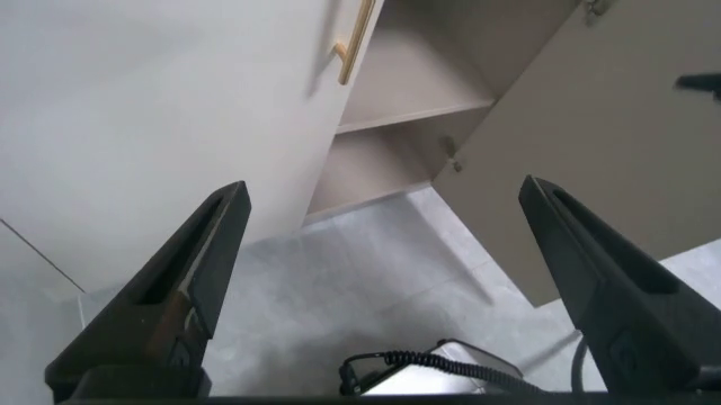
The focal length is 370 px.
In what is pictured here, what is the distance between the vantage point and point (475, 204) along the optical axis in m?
0.854

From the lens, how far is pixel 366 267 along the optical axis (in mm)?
895

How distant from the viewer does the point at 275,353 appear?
0.739 meters

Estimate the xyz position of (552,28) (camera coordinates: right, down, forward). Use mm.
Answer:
(312, -289, 595)

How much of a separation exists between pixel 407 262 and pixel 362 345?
0.239 m

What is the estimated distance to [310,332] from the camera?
0.780 m

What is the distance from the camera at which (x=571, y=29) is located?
57.0 centimetres

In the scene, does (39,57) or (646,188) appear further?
(646,188)

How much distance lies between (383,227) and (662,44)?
2.116ft

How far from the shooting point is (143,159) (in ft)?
1.220

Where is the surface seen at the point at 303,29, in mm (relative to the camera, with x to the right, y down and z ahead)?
(-53, -165, 342)

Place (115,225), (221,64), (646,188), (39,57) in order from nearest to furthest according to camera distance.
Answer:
(39,57), (221,64), (115,225), (646,188)

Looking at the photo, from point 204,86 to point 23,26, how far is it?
0.128 metres

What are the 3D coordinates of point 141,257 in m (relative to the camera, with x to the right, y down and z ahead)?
(-0.331, 0.077, 0.552)

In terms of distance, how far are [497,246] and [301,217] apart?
1.509 ft

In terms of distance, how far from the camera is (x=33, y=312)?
1.493 ft

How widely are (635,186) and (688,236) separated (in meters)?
0.107

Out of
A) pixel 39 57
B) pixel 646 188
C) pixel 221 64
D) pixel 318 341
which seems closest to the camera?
pixel 39 57

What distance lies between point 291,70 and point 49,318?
0.478 metres

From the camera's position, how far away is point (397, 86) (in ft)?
2.125

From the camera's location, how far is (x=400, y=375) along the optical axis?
566mm

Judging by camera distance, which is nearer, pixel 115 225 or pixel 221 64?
pixel 221 64

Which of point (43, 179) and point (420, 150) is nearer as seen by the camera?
point (43, 179)
